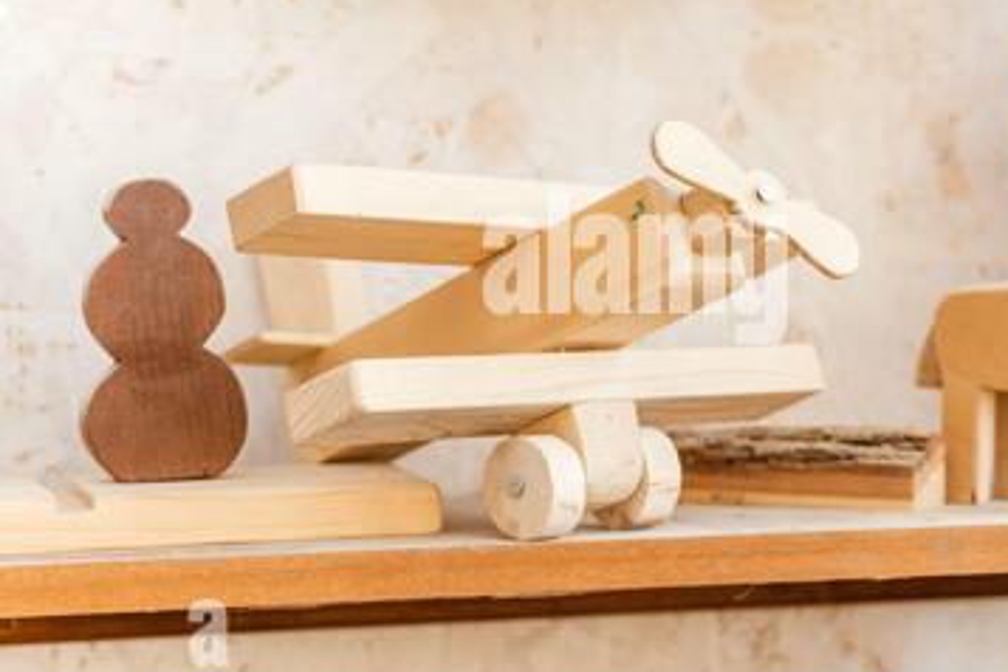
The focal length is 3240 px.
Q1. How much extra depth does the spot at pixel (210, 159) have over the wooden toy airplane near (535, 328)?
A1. About 168 mm further away.

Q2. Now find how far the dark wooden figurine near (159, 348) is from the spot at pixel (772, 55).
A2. I'd say 322 mm.

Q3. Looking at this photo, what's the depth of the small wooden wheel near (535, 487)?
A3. It's roughly 1053 mm from the lens.

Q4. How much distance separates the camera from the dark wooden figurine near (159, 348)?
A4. Depth: 1098 mm.

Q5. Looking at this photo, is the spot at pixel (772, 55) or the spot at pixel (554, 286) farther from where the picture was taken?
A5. That would be the spot at pixel (772, 55).

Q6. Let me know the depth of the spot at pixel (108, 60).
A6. The spot at pixel (108, 60) sits about 1227 mm away.

